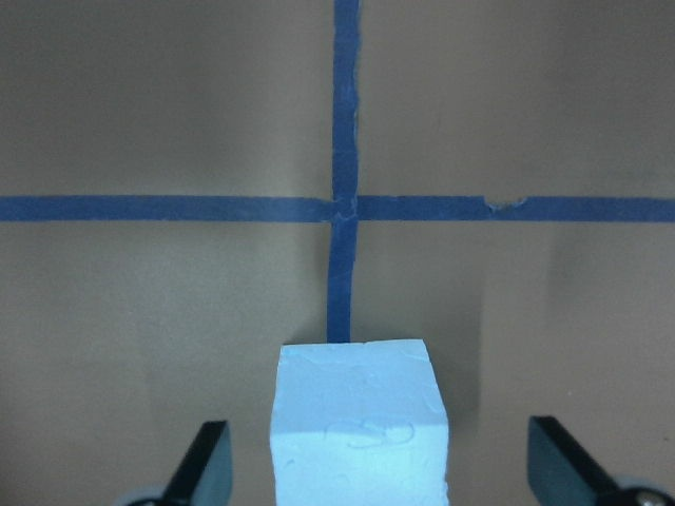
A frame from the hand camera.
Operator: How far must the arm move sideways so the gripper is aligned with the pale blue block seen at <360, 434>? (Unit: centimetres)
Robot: 0.5 centimeters to the left
